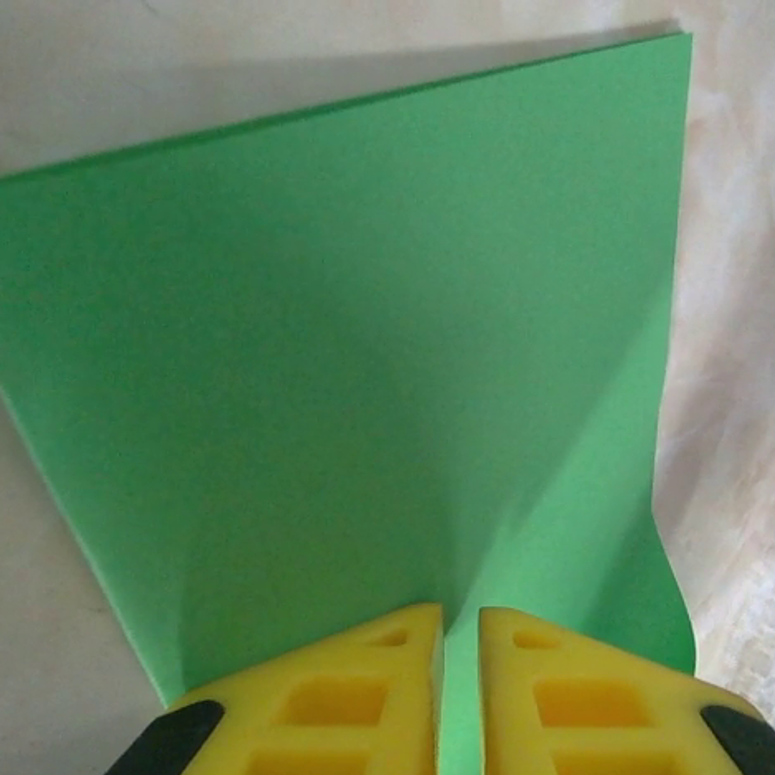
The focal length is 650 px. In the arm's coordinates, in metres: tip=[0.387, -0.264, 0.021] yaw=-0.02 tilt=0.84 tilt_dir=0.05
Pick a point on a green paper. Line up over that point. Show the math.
Green paper: pixel (328, 359)
Going straight down, the gripper lands at: (445, 629)
Gap right in the image: about -0.018 m
Gap up in the image: about 0.046 m
Image right, in the arm's axes = (cos(yaw), sin(yaw)) = (cos(-0.02), sin(-0.02)) = (1.000, -0.020)
Image up, in the arm's axes = (-sin(yaw), cos(yaw)) = (0.020, 1.000)
Move = gap right * image right + gap up * image up = -0.018 * (1.000, -0.020) + 0.046 * (0.020, 1.000) = (-0.017, 0.046) m
New position = tip + move = (0.387, -0.264) + (-0.017, 0.046) = (0.370, -0.218) m
Length of the move = sqrt((-0.017)^2 + 0.046^2) = 0.049 m
Lined up to begin with (within 0.02 m)? 0.049 >= 0.02, so no
